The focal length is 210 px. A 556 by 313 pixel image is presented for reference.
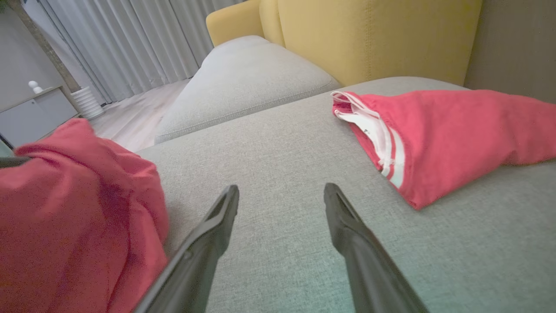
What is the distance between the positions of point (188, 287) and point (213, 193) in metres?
0.17

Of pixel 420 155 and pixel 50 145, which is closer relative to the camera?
pixel 50 145

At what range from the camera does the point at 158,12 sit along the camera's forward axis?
9.353 feet

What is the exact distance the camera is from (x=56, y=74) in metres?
2.49

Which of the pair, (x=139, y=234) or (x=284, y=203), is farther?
(x=284, y=203)

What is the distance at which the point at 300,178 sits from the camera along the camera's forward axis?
215mm

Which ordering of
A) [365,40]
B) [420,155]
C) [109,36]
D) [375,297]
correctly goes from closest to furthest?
[375,297], [420,155], [365,40], [109,36]

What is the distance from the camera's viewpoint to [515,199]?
0.15 m

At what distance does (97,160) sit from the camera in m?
0.14

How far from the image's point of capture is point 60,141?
0.428ft

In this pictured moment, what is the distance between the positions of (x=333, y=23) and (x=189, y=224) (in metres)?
0.65

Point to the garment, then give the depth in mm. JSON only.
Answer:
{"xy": [74, 208], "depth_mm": 115}

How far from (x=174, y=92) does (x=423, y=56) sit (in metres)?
2.89

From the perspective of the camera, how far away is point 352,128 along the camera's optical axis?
262mm

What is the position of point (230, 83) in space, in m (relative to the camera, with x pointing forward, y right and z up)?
(0.680, -0.155, 0.287)

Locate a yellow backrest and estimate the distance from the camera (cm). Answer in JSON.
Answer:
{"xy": [369, 35], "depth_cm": 48.3}

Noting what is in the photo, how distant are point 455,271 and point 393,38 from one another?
0.53 m

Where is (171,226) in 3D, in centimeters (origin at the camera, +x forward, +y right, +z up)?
(20.1, -10.1, -5.0)

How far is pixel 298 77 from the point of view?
0.61 m
